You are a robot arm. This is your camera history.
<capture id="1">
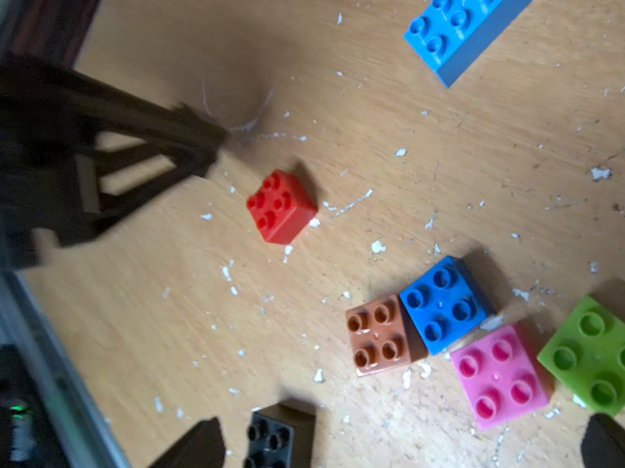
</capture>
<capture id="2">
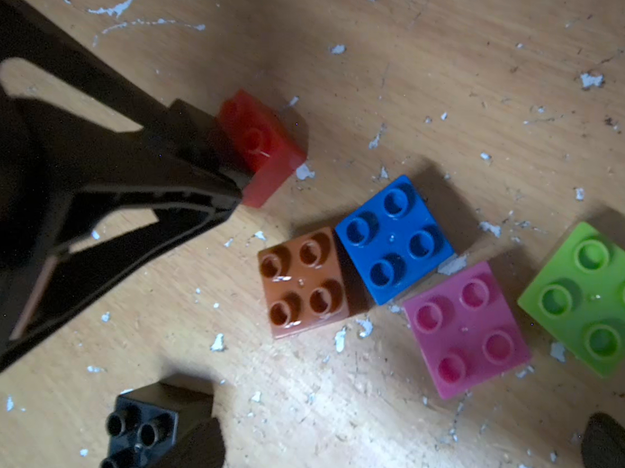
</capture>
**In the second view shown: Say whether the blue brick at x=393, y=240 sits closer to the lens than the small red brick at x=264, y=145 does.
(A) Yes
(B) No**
A

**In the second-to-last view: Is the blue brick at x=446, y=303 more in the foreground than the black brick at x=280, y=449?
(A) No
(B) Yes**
B

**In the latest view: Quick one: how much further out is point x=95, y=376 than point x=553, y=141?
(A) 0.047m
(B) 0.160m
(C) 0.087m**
C

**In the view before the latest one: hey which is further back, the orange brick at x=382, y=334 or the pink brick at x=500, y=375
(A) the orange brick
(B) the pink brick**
A

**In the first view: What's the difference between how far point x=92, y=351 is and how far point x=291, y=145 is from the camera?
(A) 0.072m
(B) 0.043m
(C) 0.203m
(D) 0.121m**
D

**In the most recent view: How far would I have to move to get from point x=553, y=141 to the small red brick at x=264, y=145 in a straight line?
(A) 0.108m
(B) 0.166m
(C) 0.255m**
A

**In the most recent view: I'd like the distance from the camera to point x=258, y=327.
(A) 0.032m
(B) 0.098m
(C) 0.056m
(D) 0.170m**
D

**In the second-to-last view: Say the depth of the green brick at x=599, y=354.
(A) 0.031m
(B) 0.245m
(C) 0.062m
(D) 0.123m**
D

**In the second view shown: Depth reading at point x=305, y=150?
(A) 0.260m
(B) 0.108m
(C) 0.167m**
C

